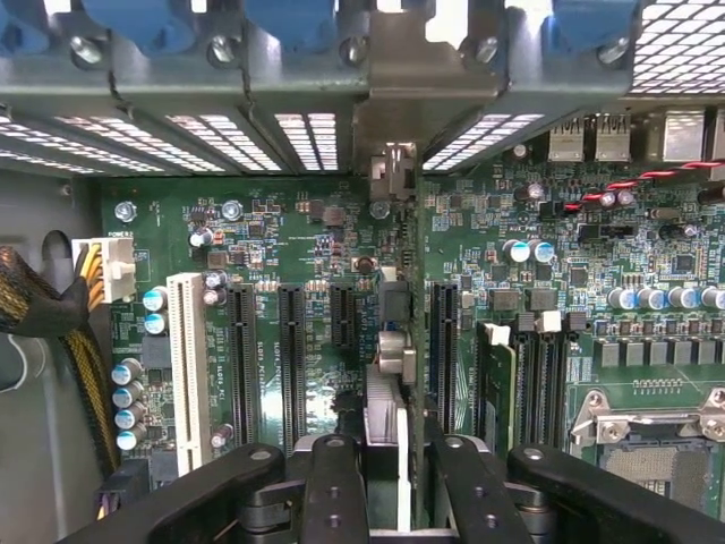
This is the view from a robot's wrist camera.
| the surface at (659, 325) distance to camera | 7.4 in |
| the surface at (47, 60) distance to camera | 2.6 in |
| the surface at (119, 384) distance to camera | 7.0 in |
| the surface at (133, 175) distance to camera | 6.6 in |
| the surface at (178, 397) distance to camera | 6.7 in |
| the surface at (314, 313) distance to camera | 7.2 in |
